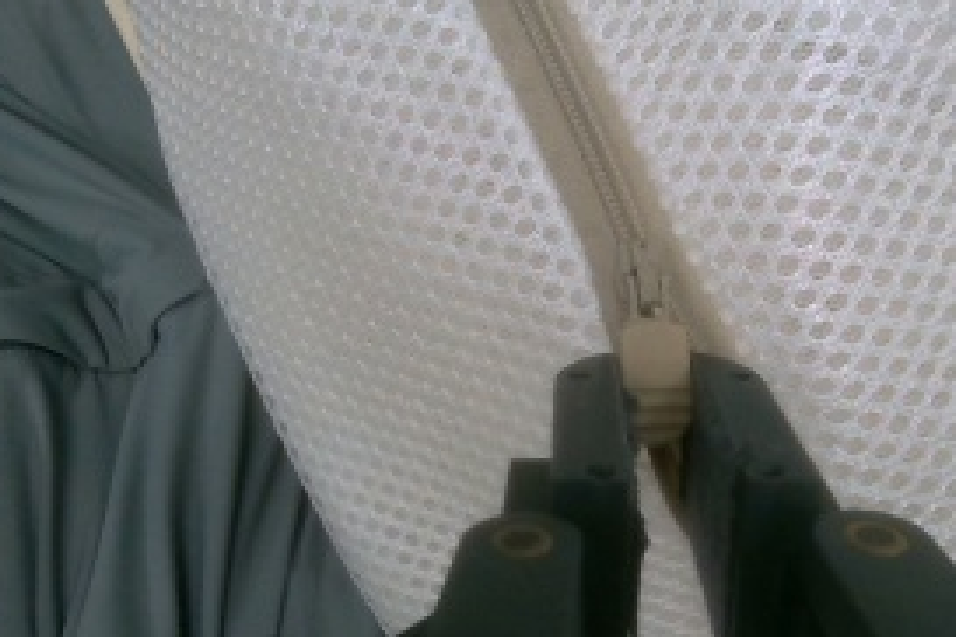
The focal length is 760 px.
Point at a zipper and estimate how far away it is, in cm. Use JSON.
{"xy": [593, 162], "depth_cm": 9.9}
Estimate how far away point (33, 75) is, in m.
0.246
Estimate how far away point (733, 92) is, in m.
0.122
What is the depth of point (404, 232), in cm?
10.3
